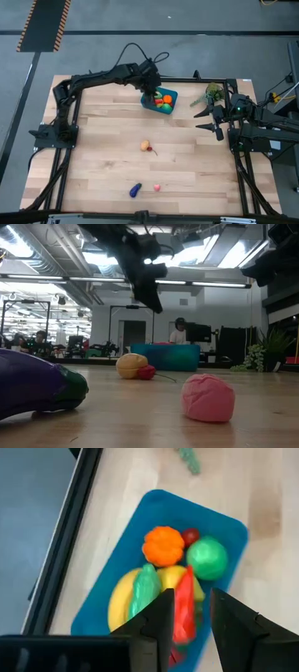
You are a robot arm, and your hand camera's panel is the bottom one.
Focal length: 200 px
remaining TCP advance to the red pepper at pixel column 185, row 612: 2.6 in
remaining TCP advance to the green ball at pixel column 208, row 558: 4.5 in
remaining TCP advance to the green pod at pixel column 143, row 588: 3.6 in
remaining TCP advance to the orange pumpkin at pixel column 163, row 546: 5.2 in
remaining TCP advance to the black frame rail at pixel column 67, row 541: 6.3 in
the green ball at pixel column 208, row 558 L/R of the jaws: right
